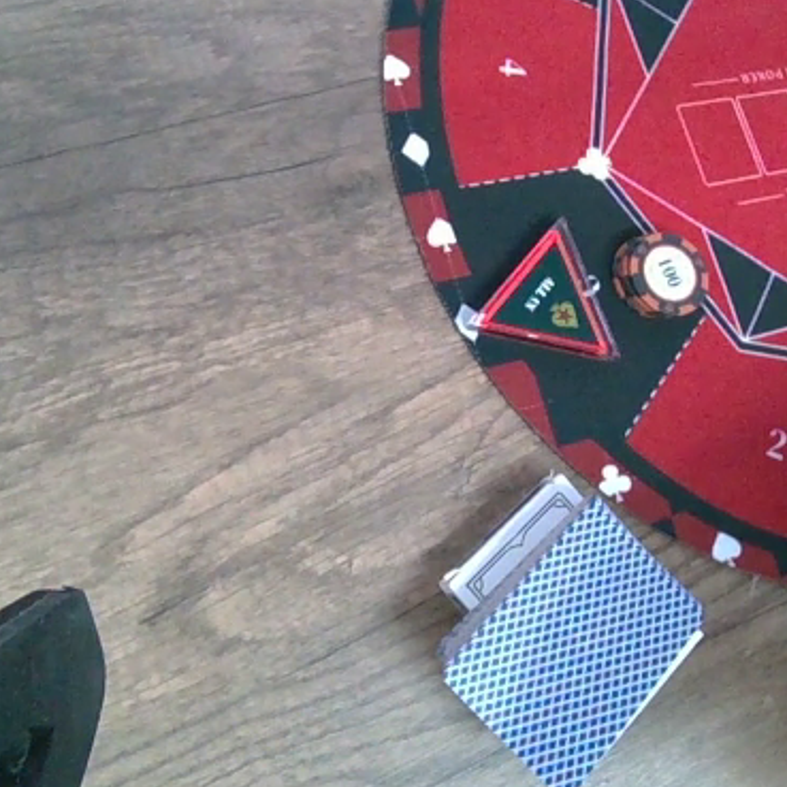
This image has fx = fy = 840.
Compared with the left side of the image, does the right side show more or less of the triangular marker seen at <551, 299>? More
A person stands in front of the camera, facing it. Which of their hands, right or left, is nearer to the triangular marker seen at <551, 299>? Left
